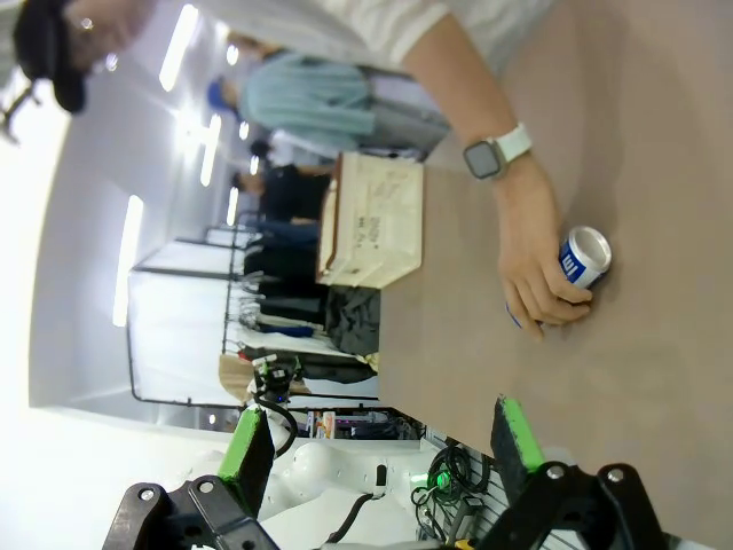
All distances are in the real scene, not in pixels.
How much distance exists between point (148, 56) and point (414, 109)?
2.27 metres

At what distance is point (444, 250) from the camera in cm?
81.6

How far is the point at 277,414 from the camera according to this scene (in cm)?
115.5

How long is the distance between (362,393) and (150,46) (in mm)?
3013

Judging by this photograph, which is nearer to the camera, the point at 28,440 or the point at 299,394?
the point at 28,440

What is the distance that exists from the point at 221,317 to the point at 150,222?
3.851 ft

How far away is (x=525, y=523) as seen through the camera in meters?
0.08

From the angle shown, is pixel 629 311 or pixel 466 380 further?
pixel 466 380

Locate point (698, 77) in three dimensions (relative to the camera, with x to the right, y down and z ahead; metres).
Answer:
(0.281, -0.176, 0.239)

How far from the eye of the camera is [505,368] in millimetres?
546

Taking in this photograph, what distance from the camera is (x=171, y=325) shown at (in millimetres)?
2328

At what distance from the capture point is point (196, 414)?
2.46 meters

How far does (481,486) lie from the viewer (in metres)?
0.79

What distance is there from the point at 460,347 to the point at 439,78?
1.482ft

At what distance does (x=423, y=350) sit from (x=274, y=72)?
1513 millimetres

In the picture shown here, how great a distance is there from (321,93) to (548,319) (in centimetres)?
168.6

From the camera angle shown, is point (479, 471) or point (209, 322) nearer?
point (479, 471)

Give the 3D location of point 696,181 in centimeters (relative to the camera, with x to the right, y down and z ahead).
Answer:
(26.8, -8.4, 25.5)

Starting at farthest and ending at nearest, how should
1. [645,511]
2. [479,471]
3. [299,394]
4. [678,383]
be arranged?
[299,394]
[479,471]
[678,383]
[645,511]

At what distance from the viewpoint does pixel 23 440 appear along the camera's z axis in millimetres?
1392

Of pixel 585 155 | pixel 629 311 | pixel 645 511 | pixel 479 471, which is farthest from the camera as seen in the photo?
pixel 479 471

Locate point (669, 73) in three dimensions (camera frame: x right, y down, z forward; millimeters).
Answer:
(275, -192, 271)

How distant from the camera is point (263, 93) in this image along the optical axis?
1.78m
